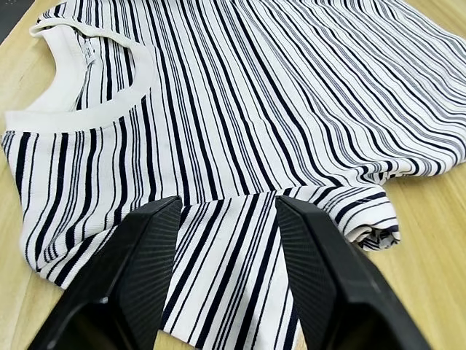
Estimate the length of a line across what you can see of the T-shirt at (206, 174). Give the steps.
Actual size ≈ 25.8 cm
Edges: (13, 174), (435, 174)
Apparent size = 435 - 13 = 422 px
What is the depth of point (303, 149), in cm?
15.2
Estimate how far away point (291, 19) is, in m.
0.249
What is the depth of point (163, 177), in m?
0.135
